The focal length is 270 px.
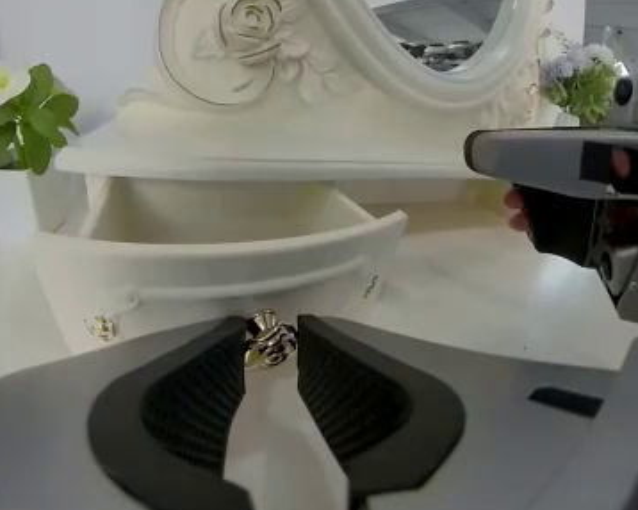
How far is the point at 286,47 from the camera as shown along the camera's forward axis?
8.05 inches

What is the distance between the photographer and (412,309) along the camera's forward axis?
0.687ft

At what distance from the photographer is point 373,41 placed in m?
0.226

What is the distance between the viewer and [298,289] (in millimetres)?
115

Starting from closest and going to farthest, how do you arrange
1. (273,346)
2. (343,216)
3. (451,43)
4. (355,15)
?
(273,346) < (343,216) < (355,15) < (451,43)

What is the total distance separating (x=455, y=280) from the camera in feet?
0.831

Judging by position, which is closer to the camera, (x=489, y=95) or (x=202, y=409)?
(x=202, y=409)

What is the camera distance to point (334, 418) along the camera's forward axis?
98 millimetres

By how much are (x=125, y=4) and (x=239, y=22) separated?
0.405ft

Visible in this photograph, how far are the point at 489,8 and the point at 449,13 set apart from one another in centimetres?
56.3

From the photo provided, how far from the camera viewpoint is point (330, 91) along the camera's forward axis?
25.3cm

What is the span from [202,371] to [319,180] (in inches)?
5.13

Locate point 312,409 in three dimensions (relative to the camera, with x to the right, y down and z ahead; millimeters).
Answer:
(-1, 63, 110)

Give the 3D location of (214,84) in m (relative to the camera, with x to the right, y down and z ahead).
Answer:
(-0.093, -0.153, 0.197)

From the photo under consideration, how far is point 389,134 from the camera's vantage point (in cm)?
31.2

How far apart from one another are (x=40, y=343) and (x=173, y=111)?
21.2 cm

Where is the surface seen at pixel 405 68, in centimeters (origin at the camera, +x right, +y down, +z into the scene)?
(11.0, -20.7, 26.2)

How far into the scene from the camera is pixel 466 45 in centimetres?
231.9

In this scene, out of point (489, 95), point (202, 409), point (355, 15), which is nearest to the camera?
point (202, 409)

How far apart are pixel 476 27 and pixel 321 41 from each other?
14.794 ft

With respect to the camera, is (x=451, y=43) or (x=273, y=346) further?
(x=451, y=43)

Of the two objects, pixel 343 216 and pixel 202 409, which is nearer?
pixel 202 409

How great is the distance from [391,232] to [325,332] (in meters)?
0.059
